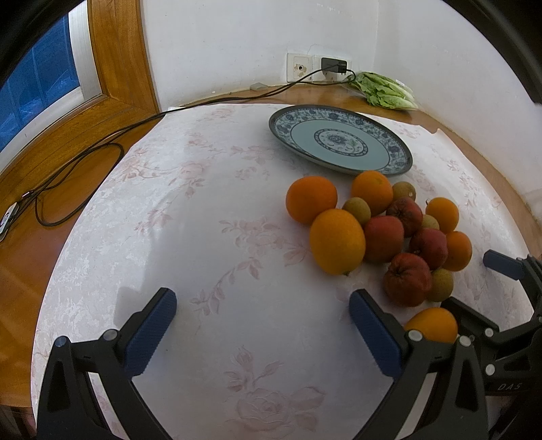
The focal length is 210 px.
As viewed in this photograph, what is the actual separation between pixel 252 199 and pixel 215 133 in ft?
0.44

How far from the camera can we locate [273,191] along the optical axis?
168 mm

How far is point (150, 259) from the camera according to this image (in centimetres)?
12.8

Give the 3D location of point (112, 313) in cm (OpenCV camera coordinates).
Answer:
(-9.8, 5.3, 10.2)

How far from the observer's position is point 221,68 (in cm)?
34.7

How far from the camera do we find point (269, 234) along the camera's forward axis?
14.2 cm

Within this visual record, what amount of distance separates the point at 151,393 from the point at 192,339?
44 millimetres

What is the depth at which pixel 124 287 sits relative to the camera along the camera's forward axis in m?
0.11

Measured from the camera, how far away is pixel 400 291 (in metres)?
0.10

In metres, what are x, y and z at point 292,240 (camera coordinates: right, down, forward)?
(0.020, 0.006, 0.139)

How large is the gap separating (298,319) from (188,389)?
0.07 meters

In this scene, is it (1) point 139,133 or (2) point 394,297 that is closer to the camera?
(2) point 394,297

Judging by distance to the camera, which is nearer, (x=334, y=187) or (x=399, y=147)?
(x=334, y=187)

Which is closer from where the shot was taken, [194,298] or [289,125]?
[194,298]

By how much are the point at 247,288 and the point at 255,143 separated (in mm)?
166

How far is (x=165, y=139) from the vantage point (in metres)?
0.24

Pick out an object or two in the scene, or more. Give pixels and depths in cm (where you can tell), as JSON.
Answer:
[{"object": "black cable", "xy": [112, 135]}, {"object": "blue patterned plate", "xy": [340, 139], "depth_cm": 22.5}, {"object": "wall plug", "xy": [334, 64], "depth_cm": 40.2}]

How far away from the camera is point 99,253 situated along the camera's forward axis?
0.423 feet
